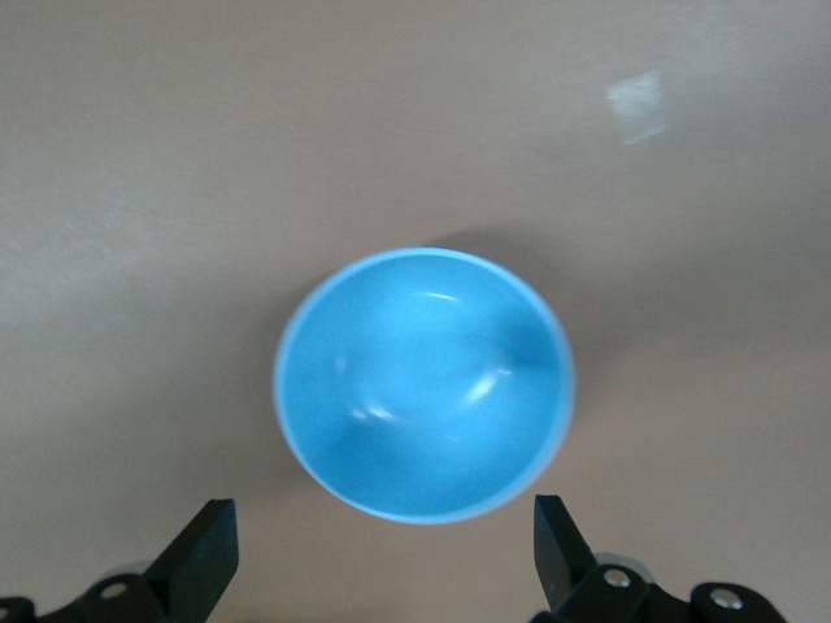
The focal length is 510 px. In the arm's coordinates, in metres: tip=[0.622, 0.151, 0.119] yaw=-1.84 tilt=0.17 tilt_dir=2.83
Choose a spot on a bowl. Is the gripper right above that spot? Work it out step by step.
Bowl: pixel (425, 382)
Going straight down, the gripper lands at: (401, 380)
Offset right in the picture: about 0.013 m
Offset up in the picture: about -0.002 m
Picture right, in the arm's axes = (cos(yaw), sin(yaw)) = (cos(-1.84), sin(-1.84)) = (-0.266, -0.964)
Picture up, in the arm's axes = (-sin(yaw), cos(yaw)) = (0.964, -0.266)
Move = offset right * picture right + offset up * picture up = 0.013 * (-0.266, -0.964) + (-0.002) * (0.964, -0.266) = (-0.005, -0.012) m
Target = tip + move = (0.622, 0.151) + (-0.005, -0.012) = (0.617, 0.139) m
Length of the move = sqrt((-0.005)^2 + (-0.012)^2) = 0.013 m
Lined up (within 0.02 m)? 0.013 < 0.02, so yes
